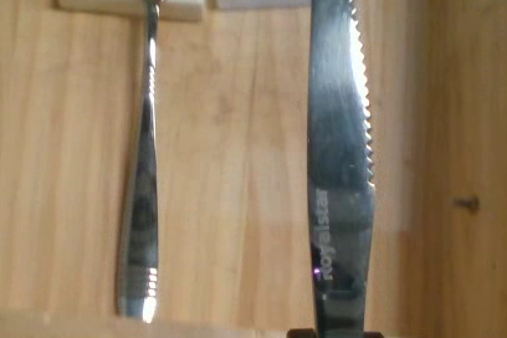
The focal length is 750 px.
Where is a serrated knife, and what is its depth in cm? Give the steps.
Position in the image: (339, 164)
Opposite edges: (309, 171), (371, 169)
Size in pixels = √((371 − 309)² + (171 − 169)²) = 62 px
True size ≈ 1.4 cm
Depth = focal length × true size / size in pixels = 750 × 1.4 / 62 = 16.9 cm
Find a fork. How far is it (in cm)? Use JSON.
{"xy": [141, 177], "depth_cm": 37.2}
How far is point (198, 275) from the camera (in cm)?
37.5
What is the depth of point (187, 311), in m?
0.371
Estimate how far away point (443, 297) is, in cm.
36.4
